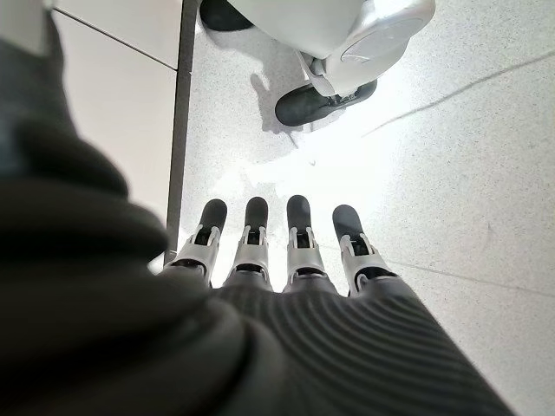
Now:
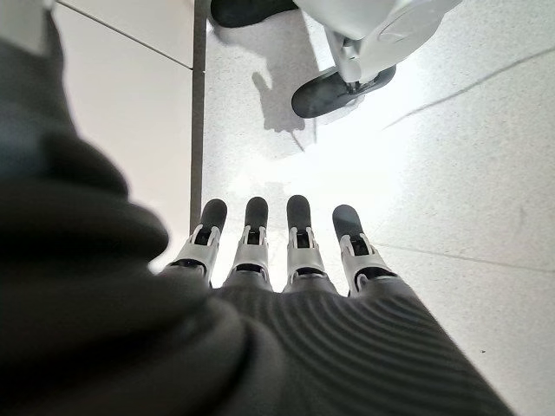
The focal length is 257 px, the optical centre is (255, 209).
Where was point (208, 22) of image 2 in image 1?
[197, 23]
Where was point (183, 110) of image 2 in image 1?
[165, 110]
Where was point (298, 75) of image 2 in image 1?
[283, 83]
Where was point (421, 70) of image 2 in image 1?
[401, 87]
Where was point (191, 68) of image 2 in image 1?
[175, 69]
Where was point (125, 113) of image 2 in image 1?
[102, 110]
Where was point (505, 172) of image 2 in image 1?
[475, 190]
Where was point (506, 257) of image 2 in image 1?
[473, 272]
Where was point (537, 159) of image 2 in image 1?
[506, 179]
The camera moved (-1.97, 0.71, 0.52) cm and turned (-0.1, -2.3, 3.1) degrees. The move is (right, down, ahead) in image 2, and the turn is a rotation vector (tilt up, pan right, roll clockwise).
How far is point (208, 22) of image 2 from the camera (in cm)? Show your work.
Same point in image 1: (197, 23)
Lens distortion: small
Without the rotation = (197, 23) rotated by (0.1, 2.3, -3.1) degrees = (198, 27)
Parallax in x = 198 − 208 = -10 px
Pixels from centre = 198 − 255 = -57 px
Depth = (focal length × move right − pixels from centre × move ahead) ÷ parallax = (257 × (-1.97) − (-57) × 0.52) ÷ (-10) = (-506.29 − (-29.64)) ÷ (-10) = -476.65 ÷ (-10) = 47.7 cm
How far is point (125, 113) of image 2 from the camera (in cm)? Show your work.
Same point in image 1: (102, 110)
Lens distortion: small
Without the rotation = (102, 110) rotated by (0.1, 2.3, -3.1) degrees = (111, 120)
Parallax in x = 111 − 125 = -14 px
Pixels from centre = 111 − 255 = -144 px
Depth = (focal length × move right − pixels from centre × move ahead) ÷ parallax = (257 × (-1.97) − (-144) × 0.52) ÷ (-14) = (-506.29 − (-74.88)) ÷ (-14) = -431.41 ÷ (-14) = 30.8 cm
